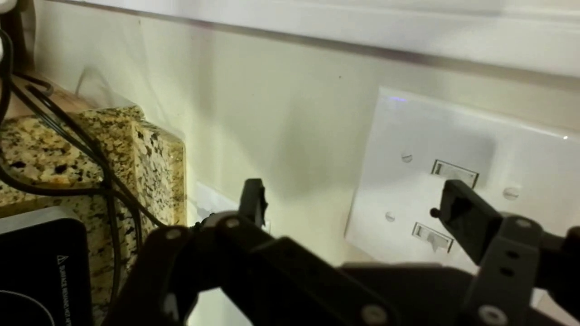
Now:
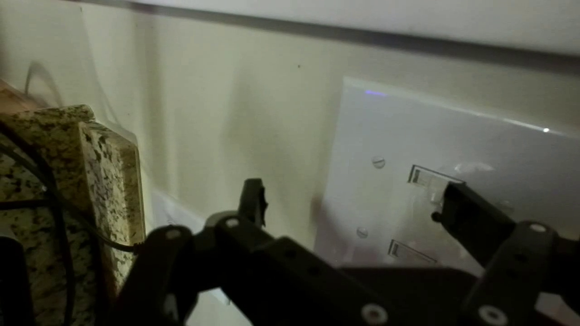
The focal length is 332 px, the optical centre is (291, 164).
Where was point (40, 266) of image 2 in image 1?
[92, 248]
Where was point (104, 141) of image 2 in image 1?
[156, 138]
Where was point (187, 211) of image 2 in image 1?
[230, 201]
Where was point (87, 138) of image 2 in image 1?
[139, 135]
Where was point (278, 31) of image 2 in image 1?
[324, 47]
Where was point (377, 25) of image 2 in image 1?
[410, 47]
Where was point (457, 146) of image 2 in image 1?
[473, 144]
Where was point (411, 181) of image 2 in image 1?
[434, 173]
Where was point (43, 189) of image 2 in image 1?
[100, 179]
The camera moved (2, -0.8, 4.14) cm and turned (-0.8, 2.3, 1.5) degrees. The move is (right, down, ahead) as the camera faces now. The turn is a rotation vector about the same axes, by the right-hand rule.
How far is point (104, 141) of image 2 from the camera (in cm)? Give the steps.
In image 1: (156, 138)
Lens distortion: small
Corrected for the turn = (156, 138) rotated by (0.8, -2.3, -1.5) degrees = (139, 137)
Disparity in x = 139 - 104 = 35 px
Pixels from centre = 139 - 291 = -152 px
Depth = (focal length * move right - pixels from centre * move ahead) / disparity = (332 * 2 - (-152) * 4.14) / 35 = (664 - (-629.28)) / 35 = 1293.28 / 35 = 37.0 cm
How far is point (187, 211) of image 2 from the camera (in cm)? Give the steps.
In image 1: (230, 201)
Lens distortion: small
Corrected for the turn = (230, 201) rotated by (0.8, -2.3, -1.5) degrees = (217, 198)
Disparity in x = 217 - 187 = 30 px
Pixels from centre = 217 - 291 = -74 px
Depth = (focal length * move right - pixels from centre * move ahead) / disparity = (332 * 2 - (-74) * 4.14) / 30 = (664 - (-306.36)) / 30 = 970.36 / 30 = 32.3 cm
